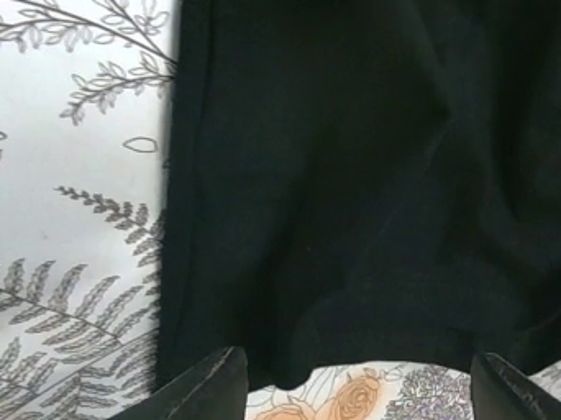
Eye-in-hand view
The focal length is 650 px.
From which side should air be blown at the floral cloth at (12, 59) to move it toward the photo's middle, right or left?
Left
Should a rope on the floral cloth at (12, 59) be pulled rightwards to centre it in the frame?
Yes
